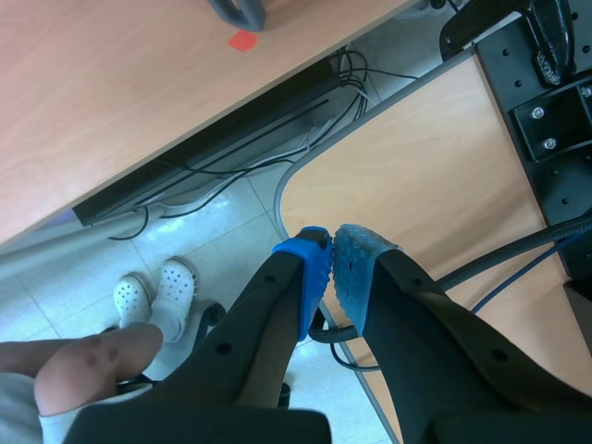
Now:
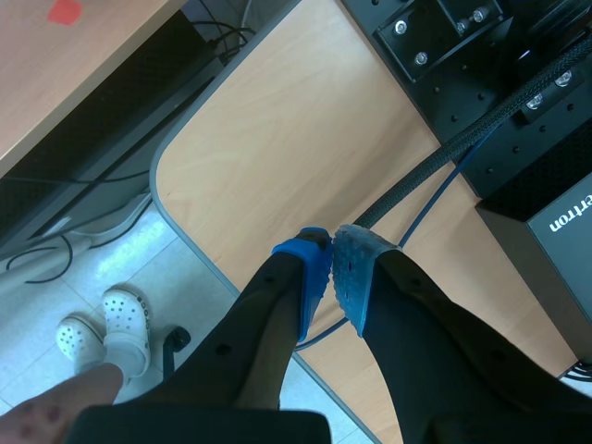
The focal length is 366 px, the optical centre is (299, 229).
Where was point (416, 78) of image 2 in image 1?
[539, 159]
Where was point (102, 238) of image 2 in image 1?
[173, 210]
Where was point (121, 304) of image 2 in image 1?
[177, 276]
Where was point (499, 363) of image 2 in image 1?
on the gripper
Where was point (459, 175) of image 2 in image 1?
[555, 253]
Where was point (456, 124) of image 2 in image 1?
[566, 207]
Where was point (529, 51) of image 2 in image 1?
out of view
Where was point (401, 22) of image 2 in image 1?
[540, 108]
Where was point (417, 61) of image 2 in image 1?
[545, 145]
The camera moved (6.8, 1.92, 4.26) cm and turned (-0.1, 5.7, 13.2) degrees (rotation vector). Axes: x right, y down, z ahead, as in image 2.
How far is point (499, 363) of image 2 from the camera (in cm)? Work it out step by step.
Match in image 1: it moves with the camera, so can't triangulate
Estimated depth ≈ 6.3 cm
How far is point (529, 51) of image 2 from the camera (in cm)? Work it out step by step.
Match in image 1: out of view, so can't triangulate
Estimated depth ≈ 29.8 cm
